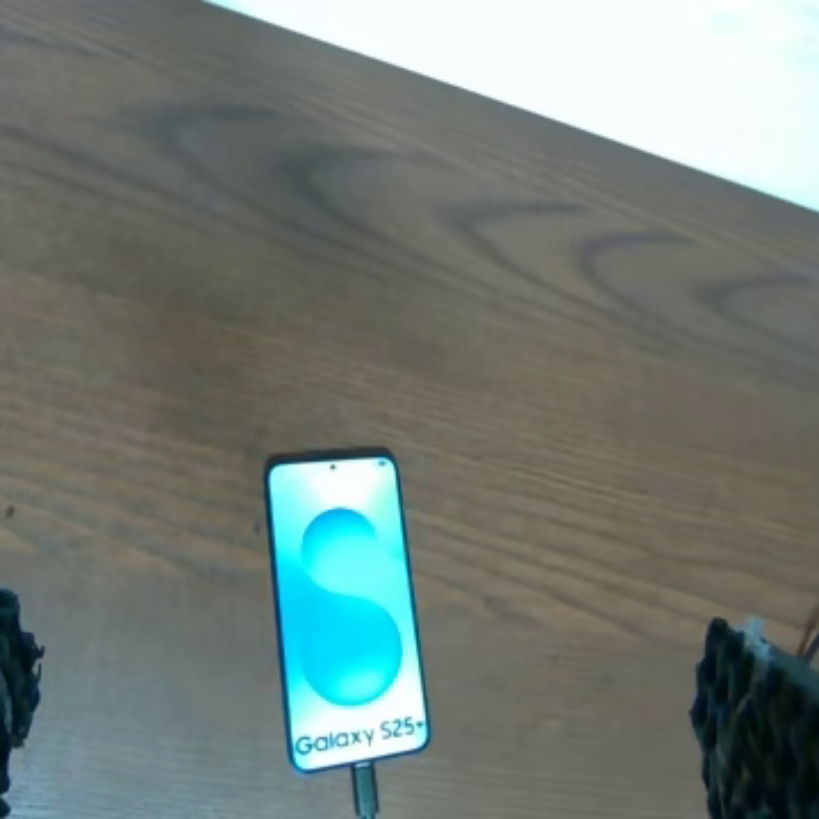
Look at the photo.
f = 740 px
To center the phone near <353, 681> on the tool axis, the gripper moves 10 mm to the left and 223 mm down.
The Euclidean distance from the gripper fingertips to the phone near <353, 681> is 307 mm.
